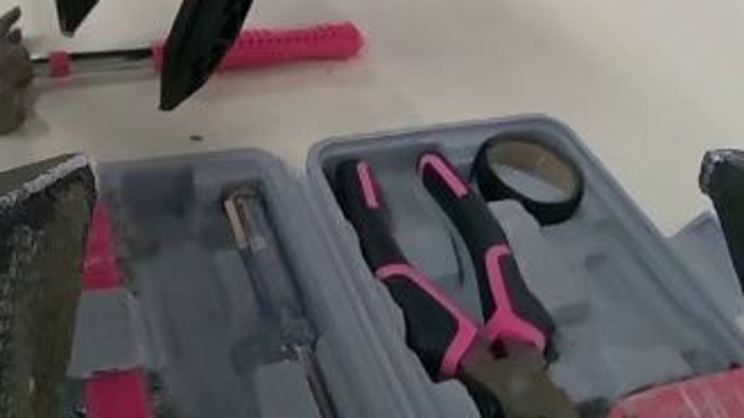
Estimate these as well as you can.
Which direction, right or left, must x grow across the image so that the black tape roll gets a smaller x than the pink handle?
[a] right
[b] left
[b]
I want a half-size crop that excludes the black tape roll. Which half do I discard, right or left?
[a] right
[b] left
[a]
